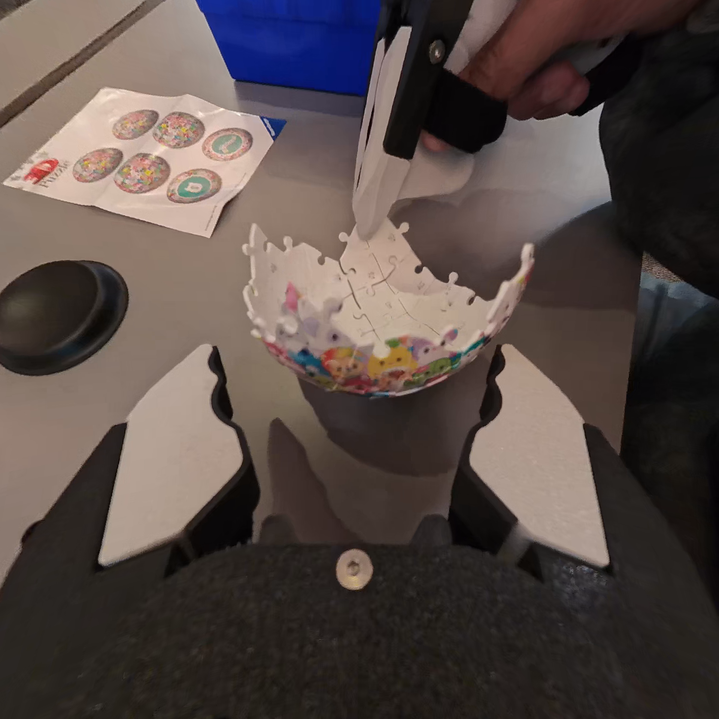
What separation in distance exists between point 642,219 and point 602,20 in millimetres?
116

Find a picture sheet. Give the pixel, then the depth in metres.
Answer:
[140, 155], 0.267 metres

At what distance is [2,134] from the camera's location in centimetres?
29.2

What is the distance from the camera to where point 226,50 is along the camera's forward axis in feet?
0.94

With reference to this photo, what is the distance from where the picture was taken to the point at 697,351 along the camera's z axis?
0.25m

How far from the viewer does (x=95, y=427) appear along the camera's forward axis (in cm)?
18.2

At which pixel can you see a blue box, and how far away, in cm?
(292, 39), 26.4 cm

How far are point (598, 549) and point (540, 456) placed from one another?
0.068ft

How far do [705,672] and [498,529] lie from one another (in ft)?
0.10

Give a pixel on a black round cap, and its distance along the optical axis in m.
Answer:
(58,315), 0.198 m

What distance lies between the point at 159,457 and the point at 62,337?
0.19 meters

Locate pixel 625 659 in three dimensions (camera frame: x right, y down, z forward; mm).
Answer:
(38, 43, 43)

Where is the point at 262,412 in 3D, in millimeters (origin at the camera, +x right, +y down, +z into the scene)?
(-59, 32, 182)

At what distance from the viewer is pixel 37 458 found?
0.18 m

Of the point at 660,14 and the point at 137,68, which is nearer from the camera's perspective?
the point at 660,14

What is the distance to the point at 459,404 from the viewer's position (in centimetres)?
17.9

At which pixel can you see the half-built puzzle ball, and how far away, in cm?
(388, 311), 18.3 cm

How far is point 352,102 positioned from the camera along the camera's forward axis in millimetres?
292

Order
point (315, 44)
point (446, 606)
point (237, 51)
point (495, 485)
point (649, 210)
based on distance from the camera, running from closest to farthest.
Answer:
point (446, 606), point (495, 485), point (649, 210), point (315, 44), point (237, 51)

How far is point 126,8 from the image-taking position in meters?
0.38

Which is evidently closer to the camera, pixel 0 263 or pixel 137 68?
pixel 0 263

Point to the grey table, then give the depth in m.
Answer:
[194, 272], 0.223 m
